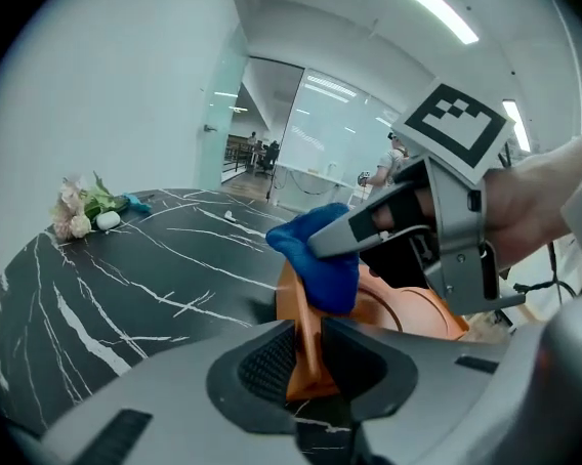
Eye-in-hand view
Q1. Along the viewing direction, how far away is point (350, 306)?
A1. 124 mm

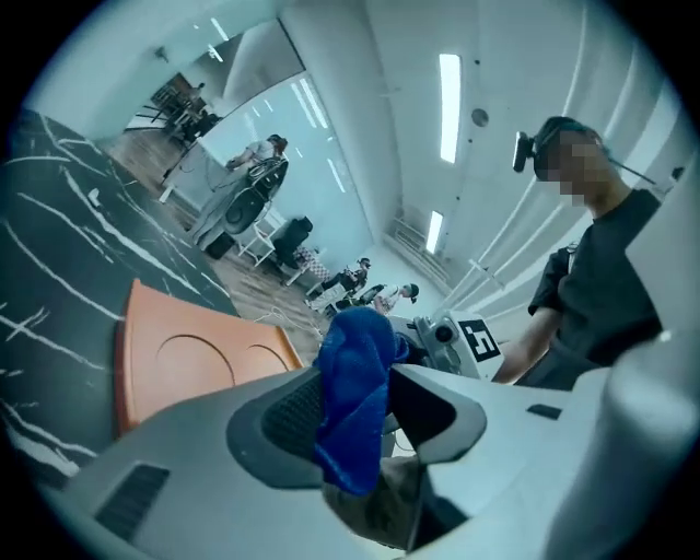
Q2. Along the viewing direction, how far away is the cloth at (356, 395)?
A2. 74 mm

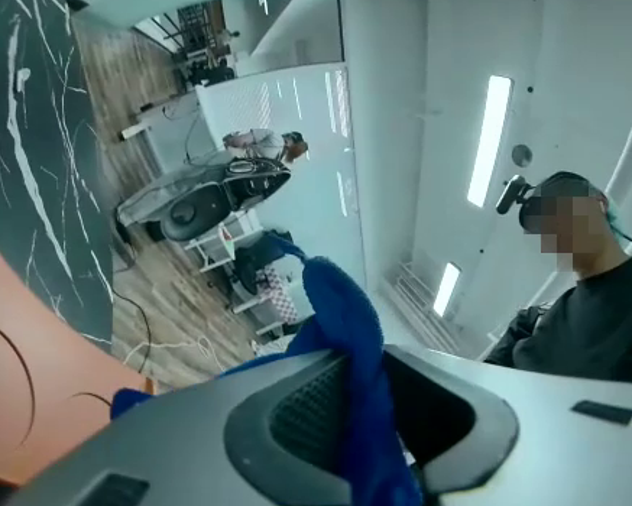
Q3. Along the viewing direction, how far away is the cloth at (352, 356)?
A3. 99 mm

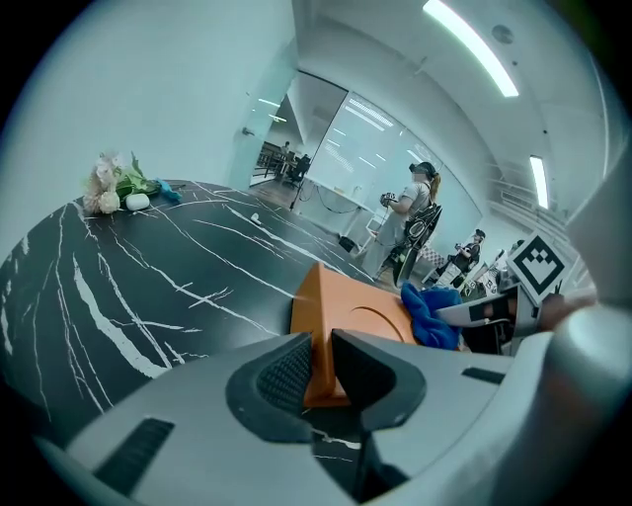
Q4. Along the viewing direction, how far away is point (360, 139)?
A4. 2155 mm

